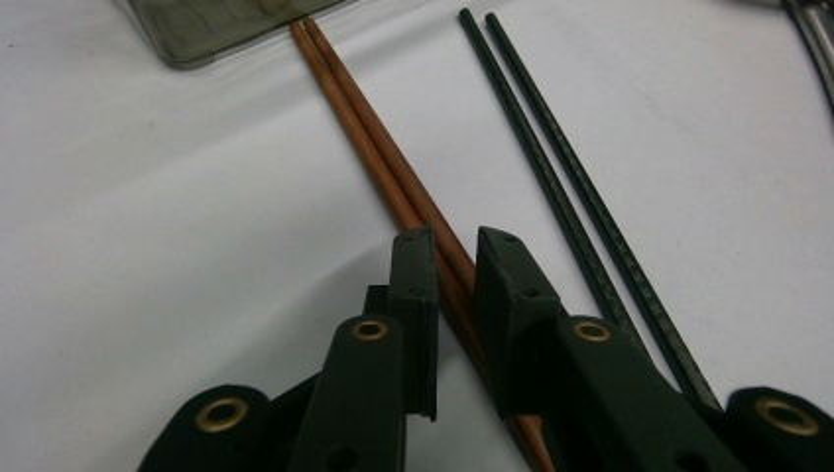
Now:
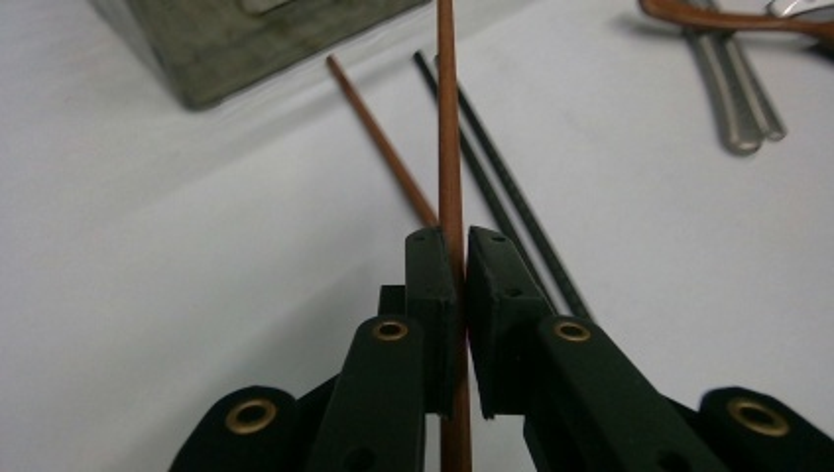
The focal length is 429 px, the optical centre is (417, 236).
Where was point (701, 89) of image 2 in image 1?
[809, 72]
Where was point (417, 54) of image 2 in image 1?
[465, 11]
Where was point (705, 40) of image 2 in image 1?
[811, 13]
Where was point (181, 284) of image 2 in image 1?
[150, 301]
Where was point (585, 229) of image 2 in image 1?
[677, 245]
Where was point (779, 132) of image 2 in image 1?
out of view
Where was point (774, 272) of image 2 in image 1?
out of view
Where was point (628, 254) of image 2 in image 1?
[732, 281]
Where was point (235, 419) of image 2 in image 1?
on the gripper
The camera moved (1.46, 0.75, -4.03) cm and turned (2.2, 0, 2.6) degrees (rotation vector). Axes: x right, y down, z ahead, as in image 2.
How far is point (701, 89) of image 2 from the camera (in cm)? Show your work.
In image 1: (809, 72)
Lens distortion: small
With the camera's turn undone = (809, 72) rotated by (-2.2, 0, -2.6) degrees = (796, 73)
Parallax in x = 796 - 701 = 95 px
Pixels from centre = 796 - 417 = 379 px
Depth = (focal length * move right - pixels from centre * move ahead) / parallax = (429 * 1.46 - 379 * (-4.03)) / 95 = (626.34 - (-1527.37)) / 95 = 2153.71 / 95 = 22.7 cm
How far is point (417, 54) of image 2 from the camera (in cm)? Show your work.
In image 1: (465, 11)
Lens distortion: small
With the camera's turn undone = (465, 11) rotated by (-2.2, 0, -2.6) degrees = (454, 30)
Parallax in x = 454 - 417 = 37 px
Pixels from centre = 454 - 417 = 37 px
Depth = (focal length * move right - pixels from centre * move ahead) / parallax = (429 * 1.46 - 37 * (-4.03)) / 37 = (626.34 - (-149.11)) / 37 = 775.45 / 37 = 21.0 cm
